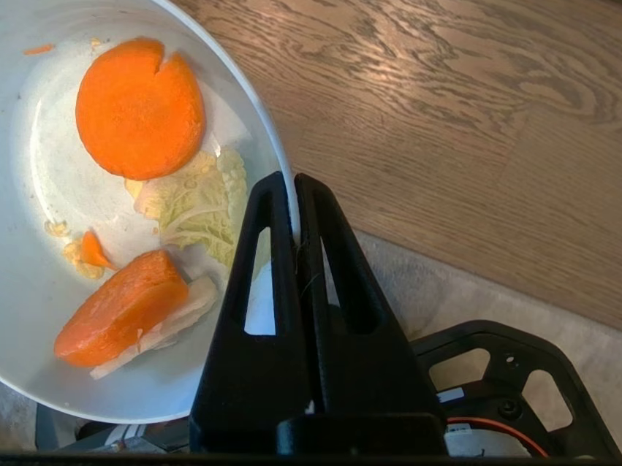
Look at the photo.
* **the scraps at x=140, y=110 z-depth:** 0.142 meters
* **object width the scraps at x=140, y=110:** 0.041 meters
